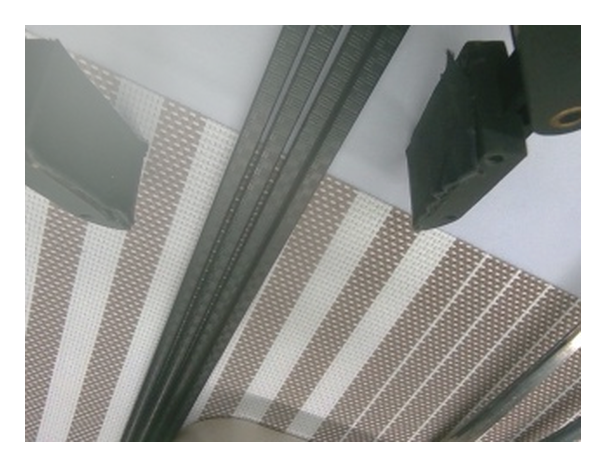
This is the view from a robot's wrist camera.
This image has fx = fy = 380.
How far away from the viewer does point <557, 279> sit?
Its depth is about 119 millimetres.
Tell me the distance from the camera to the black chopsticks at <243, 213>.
Close to 107 millimetres.
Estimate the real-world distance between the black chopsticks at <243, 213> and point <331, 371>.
Around 70 millimetres.
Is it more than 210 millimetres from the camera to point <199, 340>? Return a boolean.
false
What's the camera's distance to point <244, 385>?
It's roughly 142 millimetres from the lens.
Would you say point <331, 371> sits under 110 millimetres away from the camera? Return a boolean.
false
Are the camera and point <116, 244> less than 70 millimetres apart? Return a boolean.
false
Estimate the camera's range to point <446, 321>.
It's 127 millimetres away.
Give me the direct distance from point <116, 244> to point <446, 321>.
About 110 millimetres apart.
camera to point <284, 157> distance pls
Looks like 101 millimetres.
